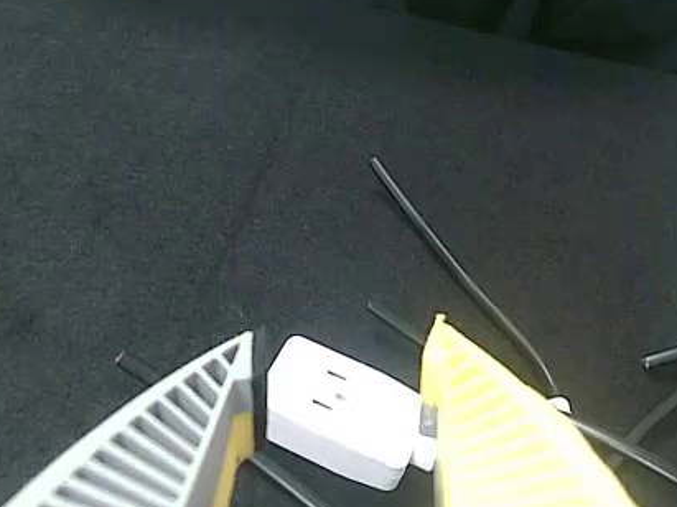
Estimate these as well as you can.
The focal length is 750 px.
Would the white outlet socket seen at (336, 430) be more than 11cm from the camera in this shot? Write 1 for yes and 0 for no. 1
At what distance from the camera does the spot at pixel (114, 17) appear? 38.2cm
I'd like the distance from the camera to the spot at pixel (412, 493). 23.4cm
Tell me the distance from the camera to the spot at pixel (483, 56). 41.2cm
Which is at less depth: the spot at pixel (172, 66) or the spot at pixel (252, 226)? the spot at pixel (252, 226)
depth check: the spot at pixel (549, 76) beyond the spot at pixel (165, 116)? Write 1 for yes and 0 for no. 1
